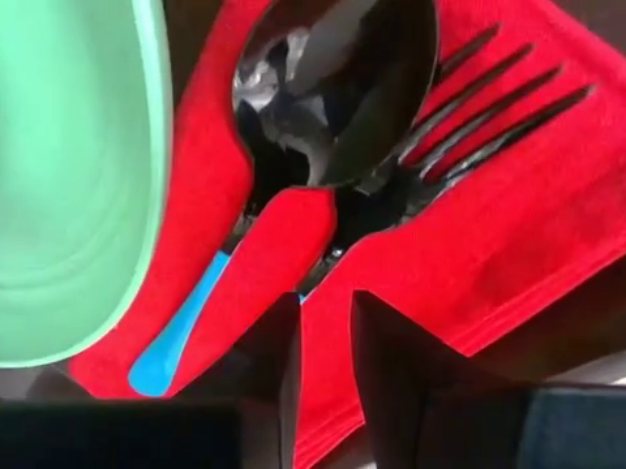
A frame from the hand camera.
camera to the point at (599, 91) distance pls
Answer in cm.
9.3 cm.
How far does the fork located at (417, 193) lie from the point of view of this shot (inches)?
About 4.5 in.
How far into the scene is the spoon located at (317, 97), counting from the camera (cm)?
10.3 cm or so.
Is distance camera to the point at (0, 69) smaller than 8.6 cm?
No
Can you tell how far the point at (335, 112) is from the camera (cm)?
It's about 10.4 cm away.
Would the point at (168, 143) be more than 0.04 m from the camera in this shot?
Yes
